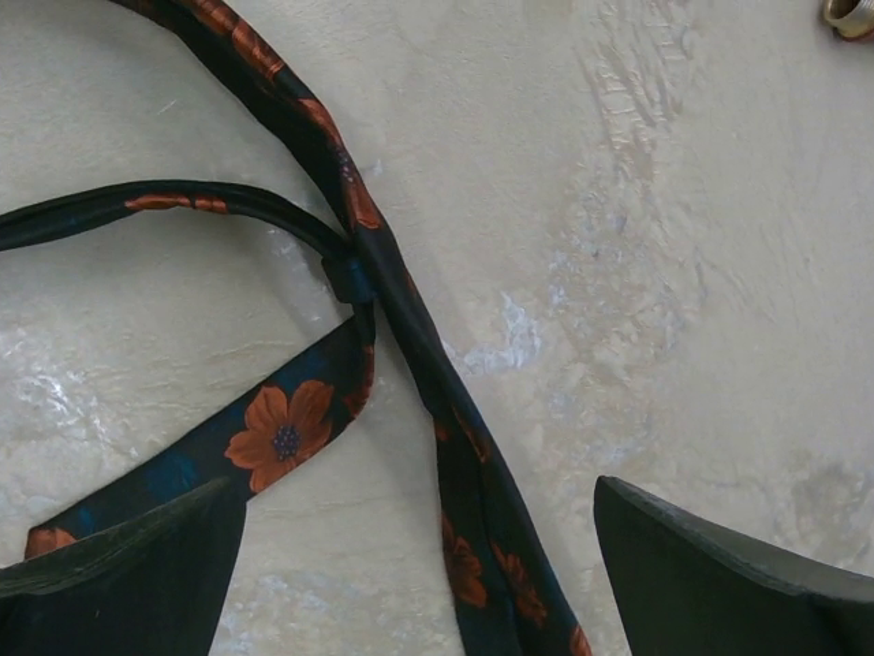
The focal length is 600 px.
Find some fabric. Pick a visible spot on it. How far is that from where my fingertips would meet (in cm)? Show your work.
Where the fingertips would meet: pixel (417, 482), depth: about 14.6 cm
Fabric: pixel (286, 420), depth: about 21.7 cm
Forward = object depth - fingertip depth = 21.7 - 14.6 = 7.1 cm
Right of the fingertips: about -4.9 cm
Down from the fingertips: about -0.5 cm
Straight-line distance = sqrt(forward^2 + right^2 + down^2) = sqrt(7.1^2 + (-4.9)^2 + (-0.5)^2) = 8.6 cm
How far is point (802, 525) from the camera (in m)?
0.325
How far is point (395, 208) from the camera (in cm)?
22.1
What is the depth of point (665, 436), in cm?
28.2
